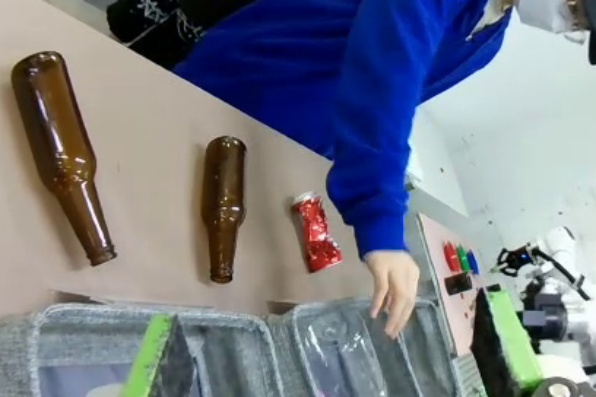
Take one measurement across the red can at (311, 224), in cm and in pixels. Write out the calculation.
True span ≈ 12.4 cm
Endpoints: (302, 194), (326, 268)
Span in pixels = √((326 - 302)² + (268 - 194)²) = 78 px
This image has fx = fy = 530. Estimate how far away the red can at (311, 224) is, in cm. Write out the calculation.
Depth = focal length × true span / span in pixels = 530 × 12.4 / 78 = 84.3 cm
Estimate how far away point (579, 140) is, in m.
3.353
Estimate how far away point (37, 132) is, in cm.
41.2
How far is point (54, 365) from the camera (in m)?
0.370
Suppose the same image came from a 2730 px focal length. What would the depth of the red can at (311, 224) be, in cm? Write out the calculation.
Depth = focal length × true span / span in pixels = 2730 × 12.4 / 78 = 434.0 cm
